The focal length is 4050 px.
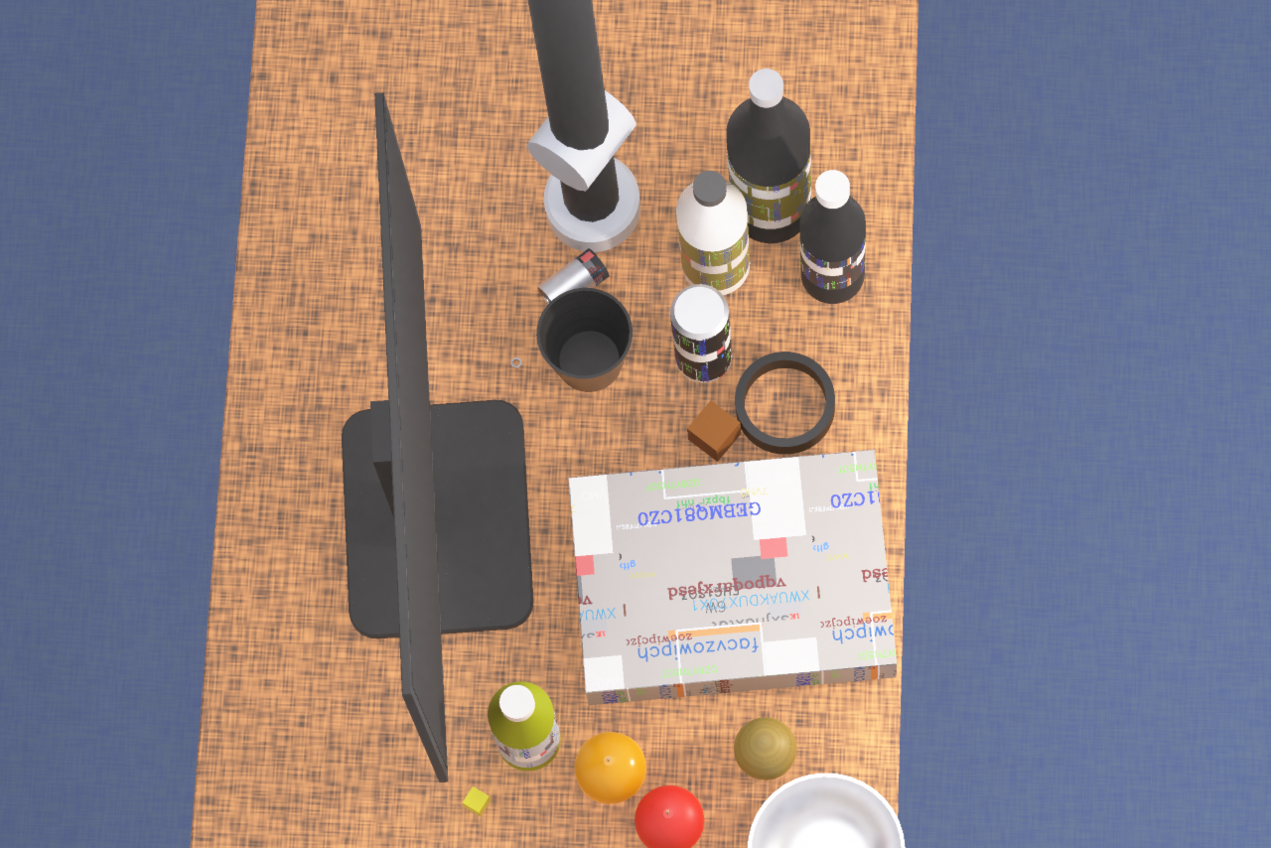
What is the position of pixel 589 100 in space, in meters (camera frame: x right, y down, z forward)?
(-0.040, -0.281, 3.518)

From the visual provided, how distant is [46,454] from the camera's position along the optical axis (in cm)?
452.0

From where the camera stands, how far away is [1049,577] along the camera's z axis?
4.42 metres

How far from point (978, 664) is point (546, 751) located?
35.14 inches

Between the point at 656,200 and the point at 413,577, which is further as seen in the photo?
the point at 656,200

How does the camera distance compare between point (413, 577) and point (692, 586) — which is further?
point (692, 586)

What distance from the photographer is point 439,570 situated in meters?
3.72

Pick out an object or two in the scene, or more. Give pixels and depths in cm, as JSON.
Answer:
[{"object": "box", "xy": [732, 577], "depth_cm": 366.7}]

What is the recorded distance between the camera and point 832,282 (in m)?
3.74

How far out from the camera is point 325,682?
370.6 centimetres

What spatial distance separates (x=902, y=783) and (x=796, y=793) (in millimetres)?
744

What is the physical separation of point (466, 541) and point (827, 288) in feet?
1.34

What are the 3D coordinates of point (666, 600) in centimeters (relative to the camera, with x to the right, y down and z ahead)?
(2.8, 15.9, 366.3)

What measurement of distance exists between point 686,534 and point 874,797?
293 mm

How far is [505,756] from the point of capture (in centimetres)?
364.0

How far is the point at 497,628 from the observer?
12.156 ft

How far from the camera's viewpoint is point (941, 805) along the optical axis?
4.35m

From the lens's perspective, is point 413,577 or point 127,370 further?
point 127,370
